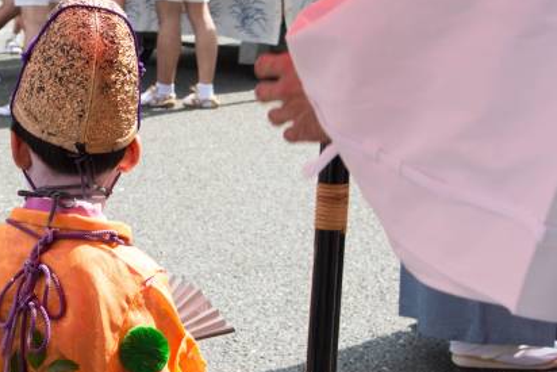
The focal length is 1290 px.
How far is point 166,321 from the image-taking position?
1.91 metres

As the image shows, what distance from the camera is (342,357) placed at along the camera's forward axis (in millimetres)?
3976

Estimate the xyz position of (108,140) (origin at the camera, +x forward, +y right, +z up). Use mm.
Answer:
(1937, -256, 70)

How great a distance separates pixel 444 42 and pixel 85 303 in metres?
0.76

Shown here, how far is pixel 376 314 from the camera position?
172 inches

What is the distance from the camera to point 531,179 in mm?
1223

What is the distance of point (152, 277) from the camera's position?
1924 mm

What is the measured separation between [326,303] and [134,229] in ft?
11.4

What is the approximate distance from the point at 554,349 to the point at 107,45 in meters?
2.36

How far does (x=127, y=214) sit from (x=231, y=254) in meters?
0.67

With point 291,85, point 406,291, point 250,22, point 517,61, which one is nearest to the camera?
point 517,61

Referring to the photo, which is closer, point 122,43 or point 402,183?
point 402,183

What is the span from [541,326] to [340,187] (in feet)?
7.28

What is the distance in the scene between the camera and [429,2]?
4.29ft

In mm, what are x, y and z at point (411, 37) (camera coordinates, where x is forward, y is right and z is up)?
(1327, 132, 148)

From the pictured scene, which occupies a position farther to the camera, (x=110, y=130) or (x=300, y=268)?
(x=300, y=268)

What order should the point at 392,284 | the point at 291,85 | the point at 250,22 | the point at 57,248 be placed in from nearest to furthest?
the point at 291,85 → the point at 57,248 → the point at 392,284 → the point at 250,22

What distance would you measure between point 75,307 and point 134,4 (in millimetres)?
7714

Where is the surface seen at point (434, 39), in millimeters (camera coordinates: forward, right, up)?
(1313, 153, 144)

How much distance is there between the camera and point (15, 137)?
6.54ft

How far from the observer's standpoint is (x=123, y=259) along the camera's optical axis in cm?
191

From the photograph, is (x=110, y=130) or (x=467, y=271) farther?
(x=110, y=130)

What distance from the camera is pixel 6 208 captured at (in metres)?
5.46
